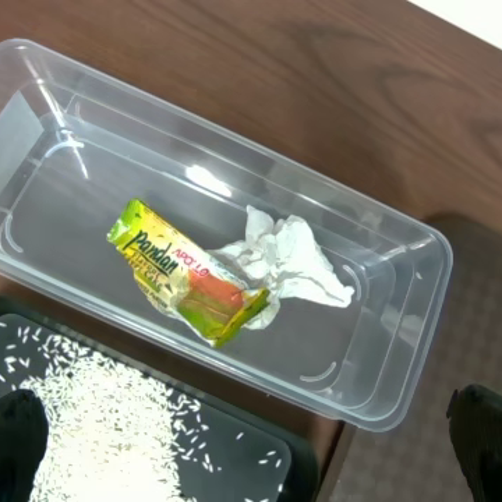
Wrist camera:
TCP approach offset of the tissue ... 0.23 meters
depth of the snack wrapper ... 0.34 meters
required lateral move for the tissue ... right
end effector lateral offset to the snack wrapper ... left: 0.04 meters
